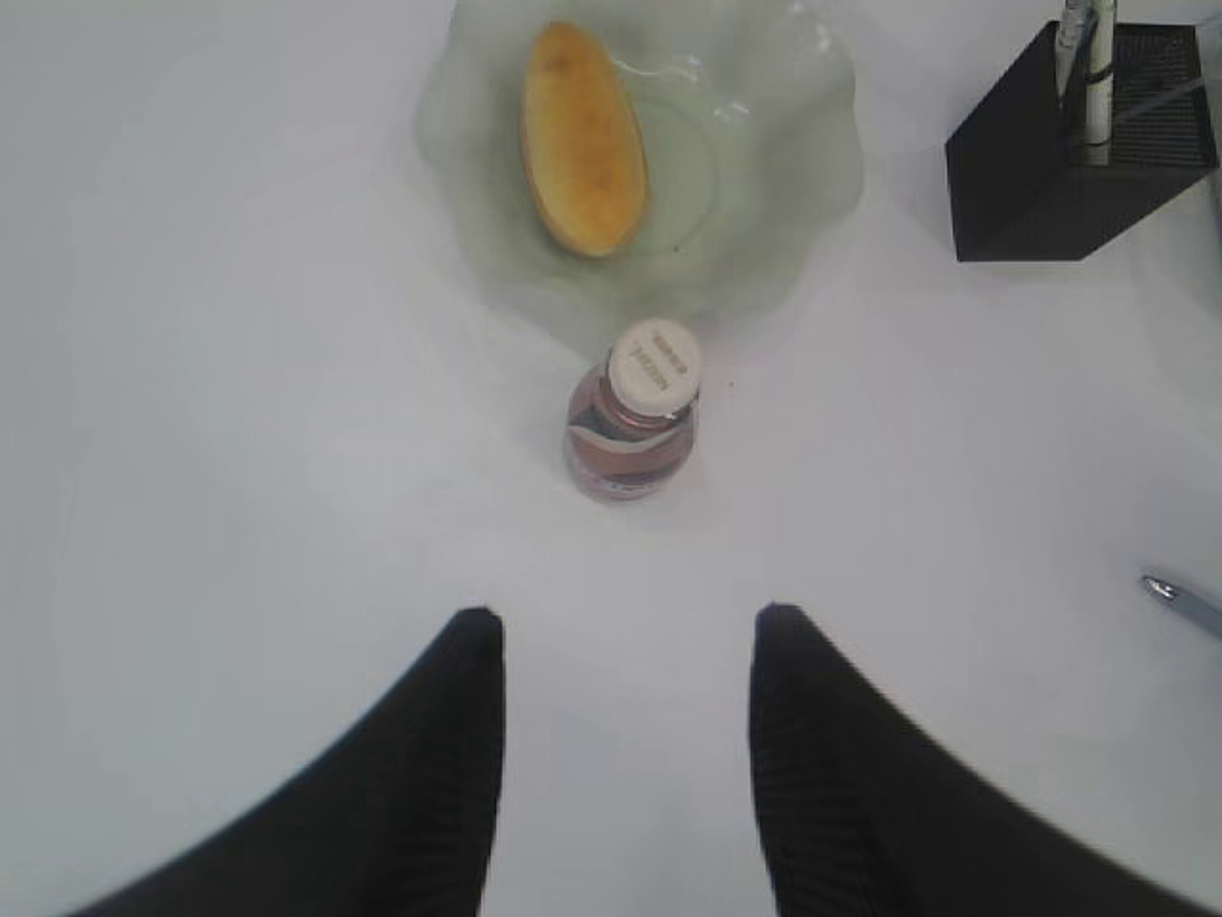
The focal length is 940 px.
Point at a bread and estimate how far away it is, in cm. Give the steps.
Pixel: (583, 153)
Opposite edges: (523, 150), (635, 128)
Apparent size = sqrt((635 - 523)^2 + (150 - 128)^2) = 114 px
Actual size ≈ 5.5 cm
Depth = focal length * actual size / apparent size = 940 * 5.5 / 114 = 45.4 cm
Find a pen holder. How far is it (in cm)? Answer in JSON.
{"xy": [1028, 201], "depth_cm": 44.5}
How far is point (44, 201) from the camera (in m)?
0.483
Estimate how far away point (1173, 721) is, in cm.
46.9
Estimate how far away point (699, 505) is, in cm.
47.4
